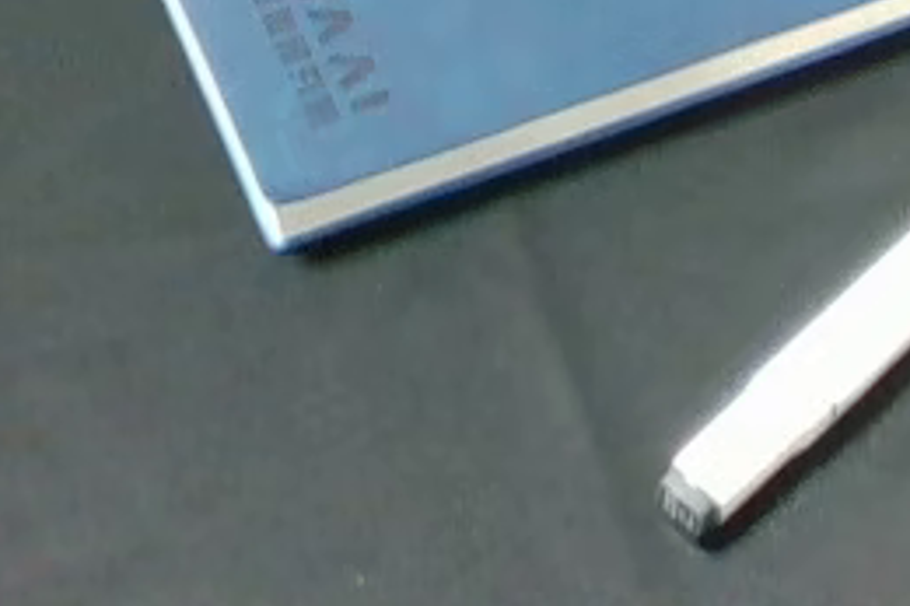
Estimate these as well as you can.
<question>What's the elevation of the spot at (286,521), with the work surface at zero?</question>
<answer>0.0 cm</answer>
